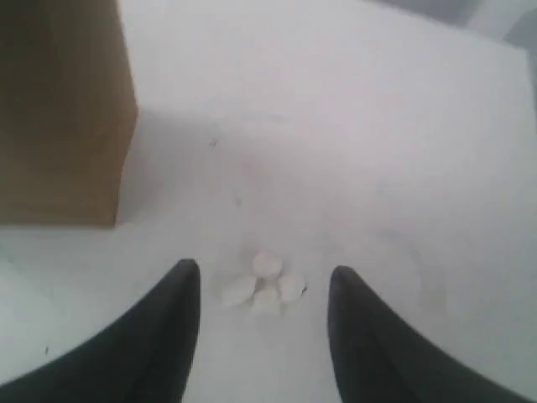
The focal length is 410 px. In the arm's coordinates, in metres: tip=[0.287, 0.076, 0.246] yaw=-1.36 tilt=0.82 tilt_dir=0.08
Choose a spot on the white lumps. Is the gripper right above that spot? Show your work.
White lumps: at (267, 264)
Going straight down, the gripper lands at: (216, 351)
Gap right in the picture: about 0.040 m
Gap up in the picture: about 0.073 m
Picture right, in the arm's axes = (cos(yaw), sin(yaw)) = (cos(-1.36), sin(-1.36)) = (0.209, -0.978)
Picture up, in the arm's axes = (-sin(yaw), cos(yaw)) = (0.978, 0.209)
Move = gap right * picture right + gap up * picture up = 0.040 * (0.209, -0.978) + 0.073 * (0.978, 0.209) = (0.080, -0.024) m
Goal = tip + move = (0.287, 0.076) + (0.080, -0.024) = (0.367, 0.052) m
Length of the move = sqrt(0.080^2 + (-0.024)^2) = 0.084 m
Lined up (within 0.02 m)? 0.084 >= 0.02, so no
